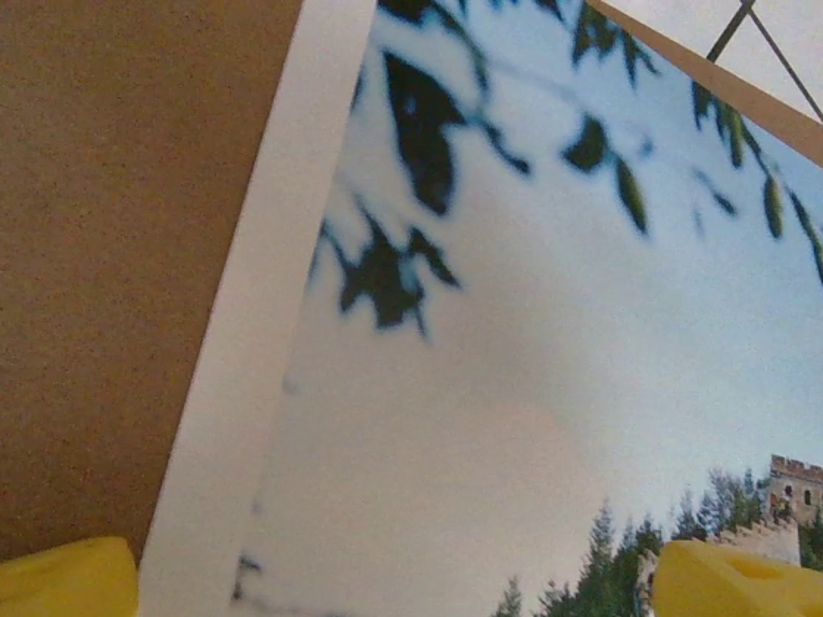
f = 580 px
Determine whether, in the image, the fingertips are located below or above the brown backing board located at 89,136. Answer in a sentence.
The fingertips appear below the brown backing board located at 89,136 in the image.
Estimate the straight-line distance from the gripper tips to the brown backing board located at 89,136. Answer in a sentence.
I estimate 3.7 inches.
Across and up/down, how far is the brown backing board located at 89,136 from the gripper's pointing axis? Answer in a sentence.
It's 2.2 inches to the left and 2.4 inches up in the gripper's frame.
